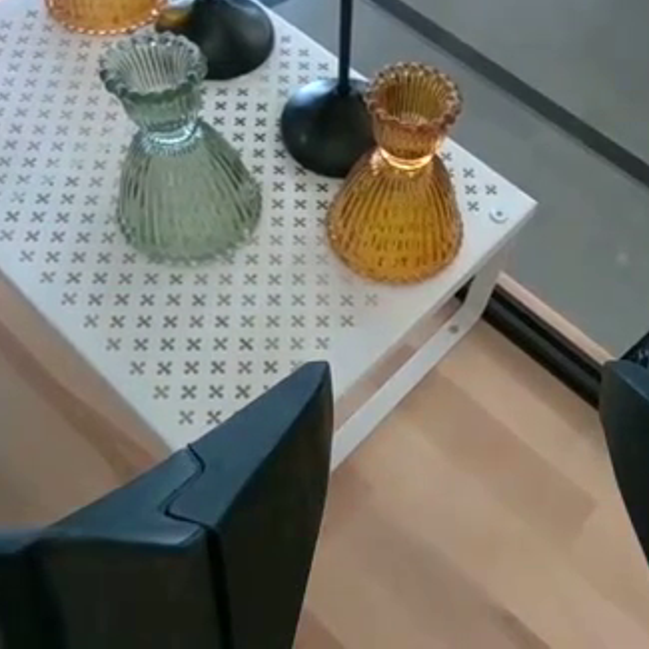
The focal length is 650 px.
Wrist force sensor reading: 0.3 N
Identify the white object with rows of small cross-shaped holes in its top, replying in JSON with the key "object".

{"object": "table"}

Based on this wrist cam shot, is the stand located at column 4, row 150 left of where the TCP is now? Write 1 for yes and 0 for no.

1

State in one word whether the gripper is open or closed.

Open

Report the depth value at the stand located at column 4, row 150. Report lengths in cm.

around 32.7cm

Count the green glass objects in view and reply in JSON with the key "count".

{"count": 1}

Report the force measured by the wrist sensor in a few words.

0.3 N

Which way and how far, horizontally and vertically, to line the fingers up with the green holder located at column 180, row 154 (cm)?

left by 11.3cm, up by 1.0cm

